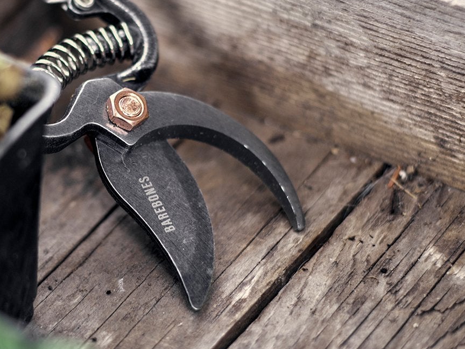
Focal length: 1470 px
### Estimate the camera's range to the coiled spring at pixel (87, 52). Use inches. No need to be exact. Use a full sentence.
The estimated depth of the coiled spring at pixel (87, 52) from the camera is 19 in.

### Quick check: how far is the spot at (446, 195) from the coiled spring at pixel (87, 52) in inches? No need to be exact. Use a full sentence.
The segment joining the spot at (446, 195) and the coiled spring at pixel (87, 52) has a length of 5 in.

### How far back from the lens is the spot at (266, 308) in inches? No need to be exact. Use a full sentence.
The picture puts the spot at (266, 308) at a depth of 18 in.

